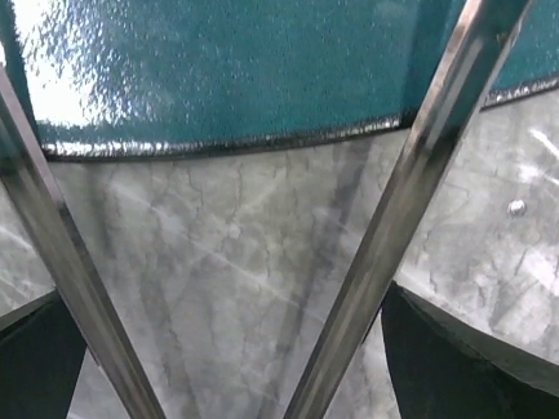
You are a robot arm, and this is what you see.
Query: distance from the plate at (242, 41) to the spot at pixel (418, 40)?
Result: 39 millimetres.
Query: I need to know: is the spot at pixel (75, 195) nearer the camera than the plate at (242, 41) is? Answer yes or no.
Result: No.
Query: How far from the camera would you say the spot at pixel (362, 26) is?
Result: 114 millimetres.
